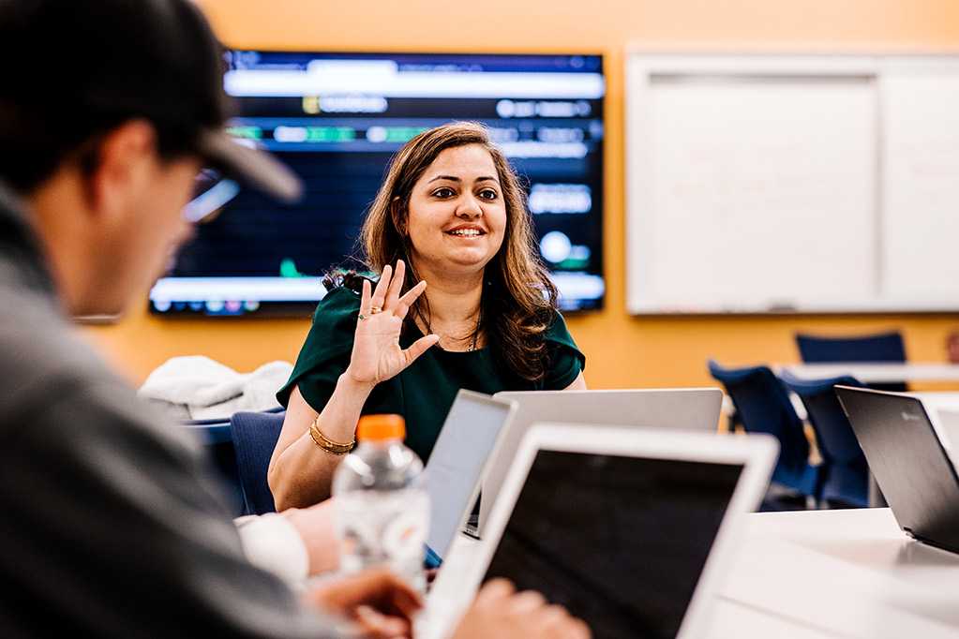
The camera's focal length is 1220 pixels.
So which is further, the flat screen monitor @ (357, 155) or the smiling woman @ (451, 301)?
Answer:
flat screen monitor
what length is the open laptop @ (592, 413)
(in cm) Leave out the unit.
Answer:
29.4
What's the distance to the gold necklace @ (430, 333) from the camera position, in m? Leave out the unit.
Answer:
1.919
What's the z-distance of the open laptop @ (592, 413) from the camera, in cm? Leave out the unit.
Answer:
152.6
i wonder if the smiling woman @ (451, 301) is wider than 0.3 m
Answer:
yes
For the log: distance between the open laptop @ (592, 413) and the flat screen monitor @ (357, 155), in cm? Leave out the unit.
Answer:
206.4
